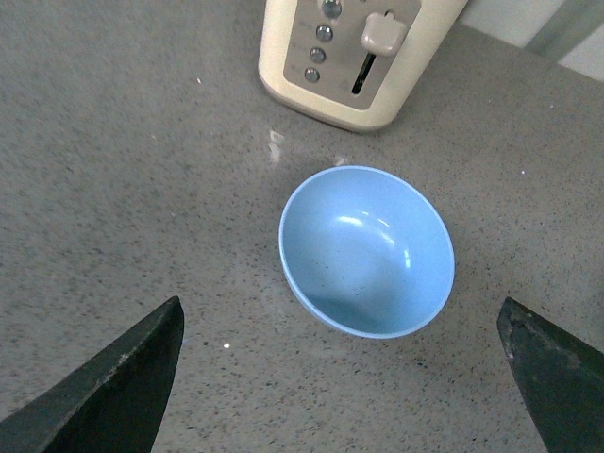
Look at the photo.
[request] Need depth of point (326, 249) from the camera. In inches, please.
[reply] 13 in.
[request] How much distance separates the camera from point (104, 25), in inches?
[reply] 16 in.
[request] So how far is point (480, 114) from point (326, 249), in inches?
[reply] 11 in.
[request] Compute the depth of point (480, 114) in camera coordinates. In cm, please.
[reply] 45 cm.
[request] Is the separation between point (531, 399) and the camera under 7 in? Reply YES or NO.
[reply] YES.
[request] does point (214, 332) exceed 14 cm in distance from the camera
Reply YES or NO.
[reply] YES.
